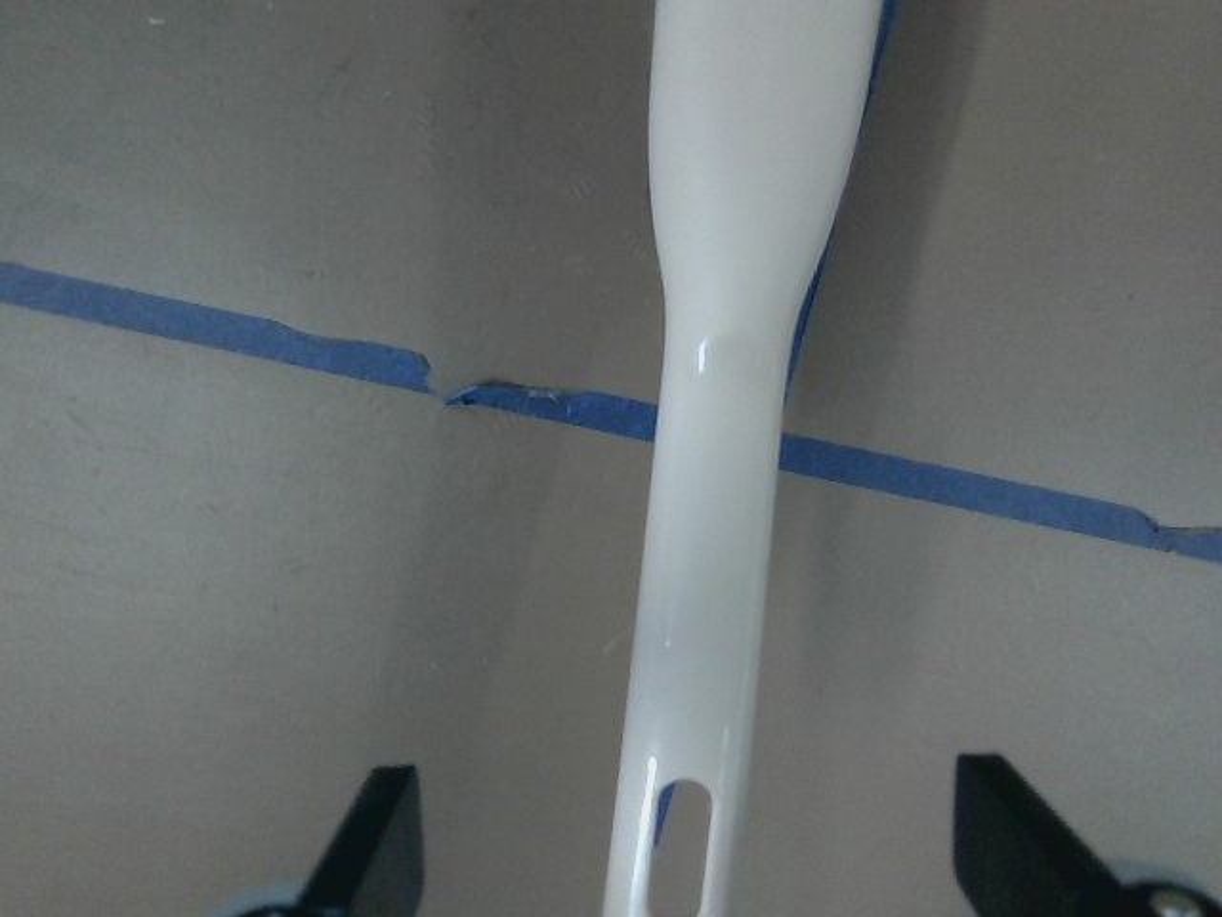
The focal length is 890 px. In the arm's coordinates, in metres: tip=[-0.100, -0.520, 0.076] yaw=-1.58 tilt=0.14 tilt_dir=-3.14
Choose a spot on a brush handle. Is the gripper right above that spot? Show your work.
Brush handle: at (757, 86)
Spot straight below the gripper: (680, 781)
Gap right in the picture ≈ 0.016 m
Gap up in the picture ≈ 0.120 m
Picture right, in the arm's axes = (cos(yaw), sin(yaw)) = (cos(-1.58), sin(-1.58)) = (-0.009, -1.000)
Picture up, in the arm's axes = (-sin(yaw), cos(yaw)) = (1.000, -0.009)
Move = gap right * picture right + gap up * picture up = 0.016 * (-0.009, -1.000) + 0.120 * (1.000, -0.009) = (0.120, -0.017) m
Target = tip + move = (-0.100, -0.520) + (0.120, -0.017) = (0.020, -0.537) m
Length of the move = sqrt(0.120^2 + (-0.017)^2) = 0.121 m
Lined up (within 0.02 m)? 0.121 >= 0.02, so no
